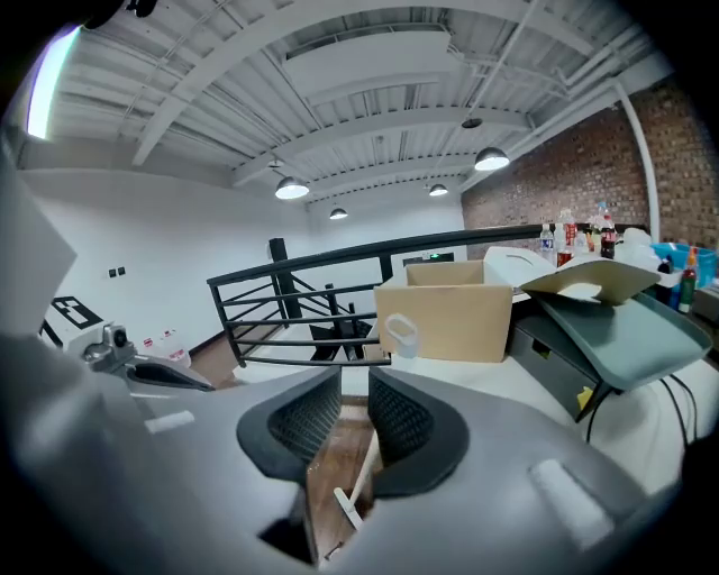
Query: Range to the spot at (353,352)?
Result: 15.8 ft
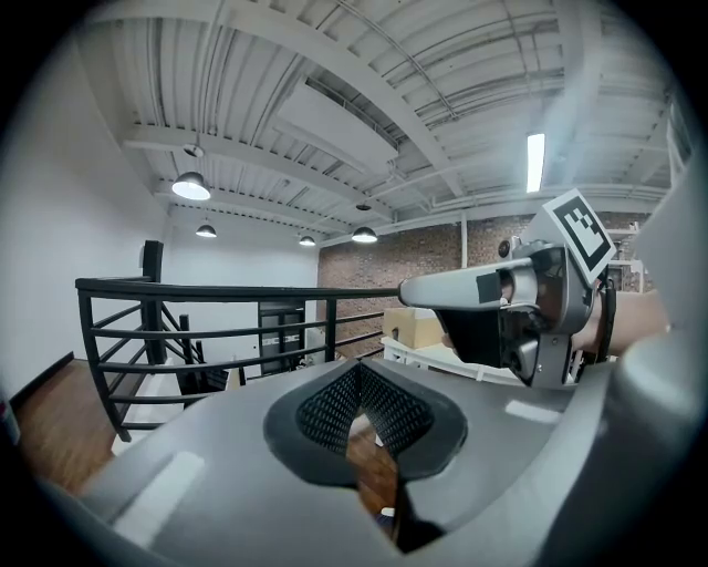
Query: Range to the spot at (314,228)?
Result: 20.4 ft
